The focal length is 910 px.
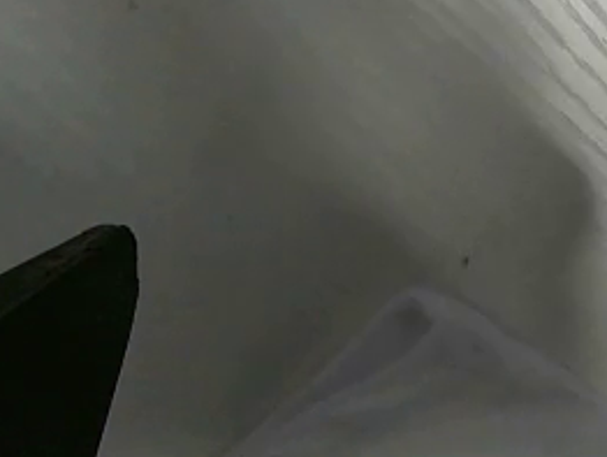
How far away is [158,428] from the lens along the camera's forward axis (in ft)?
0.609

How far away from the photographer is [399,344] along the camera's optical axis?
0.178 meters

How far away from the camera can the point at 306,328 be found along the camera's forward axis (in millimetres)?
178

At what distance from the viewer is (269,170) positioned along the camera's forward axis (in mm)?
168

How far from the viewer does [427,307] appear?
0.175 metres

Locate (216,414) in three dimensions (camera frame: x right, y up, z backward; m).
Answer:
(-0.016, -0.036, -0.184)

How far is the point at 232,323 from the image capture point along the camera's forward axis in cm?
17.8

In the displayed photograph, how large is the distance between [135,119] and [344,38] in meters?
0.040

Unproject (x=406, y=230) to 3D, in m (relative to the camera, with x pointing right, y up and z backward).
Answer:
(0.020, 0.000, -0.171)

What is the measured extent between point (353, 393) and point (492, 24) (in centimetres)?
7.6

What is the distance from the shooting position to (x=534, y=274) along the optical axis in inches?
6.79

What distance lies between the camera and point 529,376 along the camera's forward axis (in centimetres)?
18.0

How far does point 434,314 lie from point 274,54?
0.058 metres

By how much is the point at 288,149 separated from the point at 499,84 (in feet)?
0.131

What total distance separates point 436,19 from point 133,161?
60mm

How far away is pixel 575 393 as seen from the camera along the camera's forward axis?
7.11 inches

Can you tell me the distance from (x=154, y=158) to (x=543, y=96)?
71 millimetres

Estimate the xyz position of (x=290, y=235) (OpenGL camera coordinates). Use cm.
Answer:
(-0.2, -0.1, -17.2)

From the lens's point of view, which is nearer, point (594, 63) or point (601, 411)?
point (594, 63)
